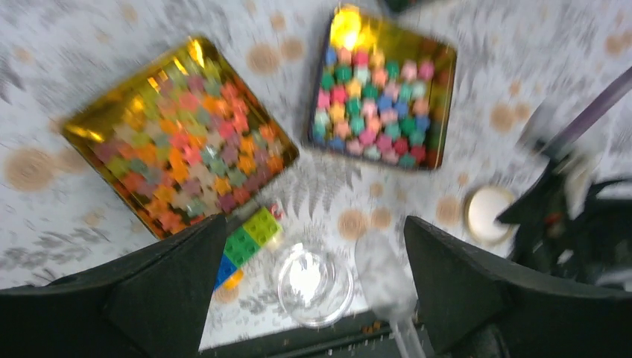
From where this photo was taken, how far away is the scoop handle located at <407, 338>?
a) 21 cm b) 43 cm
b
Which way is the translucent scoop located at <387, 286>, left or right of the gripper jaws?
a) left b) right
b
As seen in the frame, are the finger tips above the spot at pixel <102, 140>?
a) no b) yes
a
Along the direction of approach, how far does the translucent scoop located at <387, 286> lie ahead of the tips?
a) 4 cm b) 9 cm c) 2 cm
b
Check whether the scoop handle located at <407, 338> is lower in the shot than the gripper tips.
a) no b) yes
b
